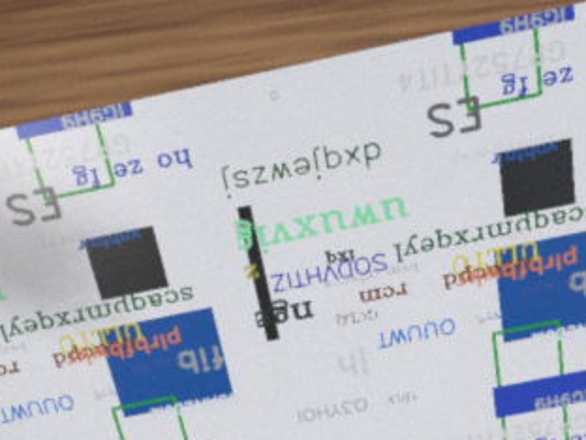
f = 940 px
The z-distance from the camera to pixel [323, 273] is 17.9 cm.
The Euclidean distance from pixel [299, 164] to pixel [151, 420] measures 6.1 cm.
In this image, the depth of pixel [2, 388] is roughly 18.2 cm.
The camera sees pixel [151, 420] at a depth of 18.7 cm.
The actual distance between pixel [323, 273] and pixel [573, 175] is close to 4.9 cm.
